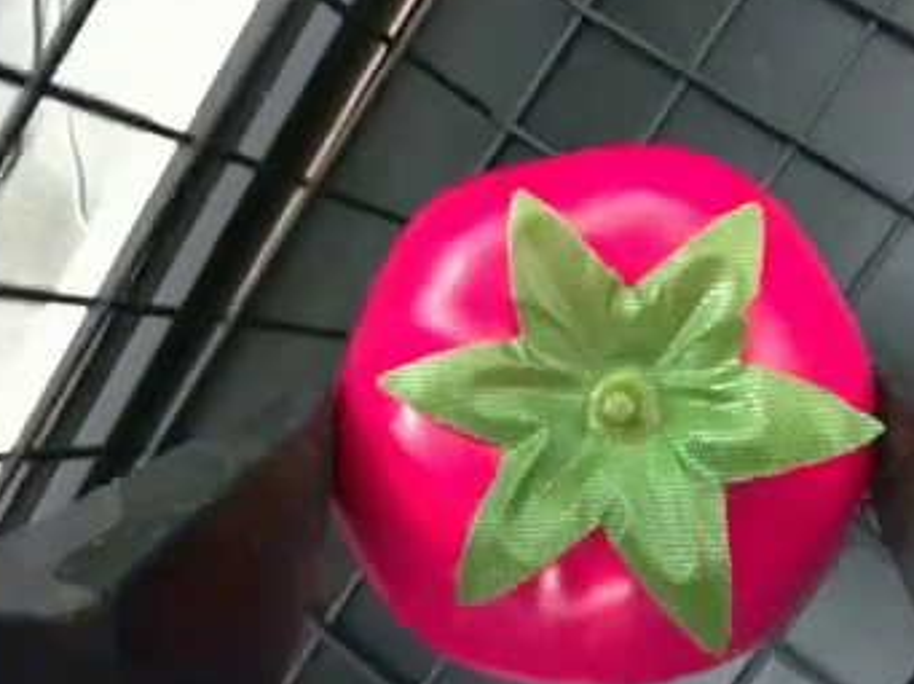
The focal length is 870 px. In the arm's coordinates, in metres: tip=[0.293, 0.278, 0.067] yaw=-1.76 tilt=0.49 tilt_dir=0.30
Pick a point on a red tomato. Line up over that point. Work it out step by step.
Red tomato: at (574, 629)
Spot straight below the gripper: (605, 411)
Gap right in the picture ≈ -0.001 m
Gap up in the picture ≈ -0.022 m
Picture right, in the arm's axes = (cos(yaw), sin(yaw)) = (cos(-1.76), sin(-1.76)) = (-0.188, -0.982)
Picture up, in the arm's axes = (-sin(yaw), cos(yaw)) = (0.982, -0.188)
Move = gap right × picture right + gap up × picture up = -0.001 × (-0.188, -0.982) + (-0.022) × (0.982, -0.188) = (-0.021, 0.005) m
New position = tip + move = (0.293, 0.278) + (-0.021, 0.005) = (0.272, 0.283) m
Length of the move = √((-0.021)² + 0.005²) = 0.022 m
Lined up before the move (within 0.02 m)? 0.022 ≥ 0.02, so no
